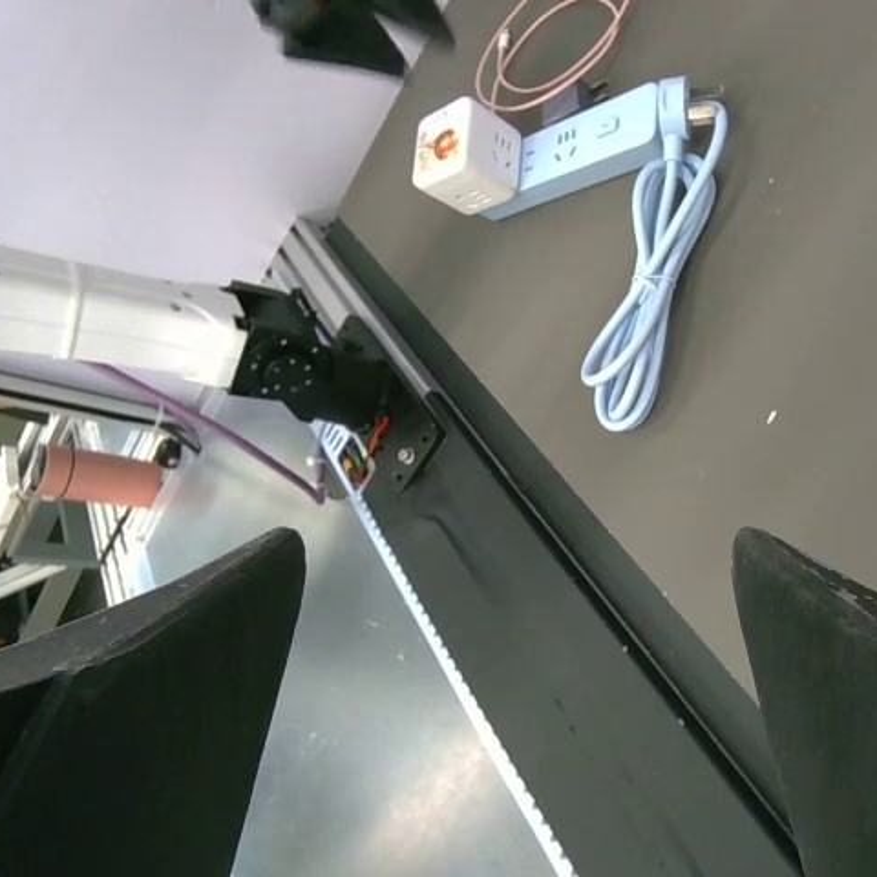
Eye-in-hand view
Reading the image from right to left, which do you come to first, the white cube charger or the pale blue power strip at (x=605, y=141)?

the pale blue power strip

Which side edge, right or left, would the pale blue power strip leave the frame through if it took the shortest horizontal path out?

right

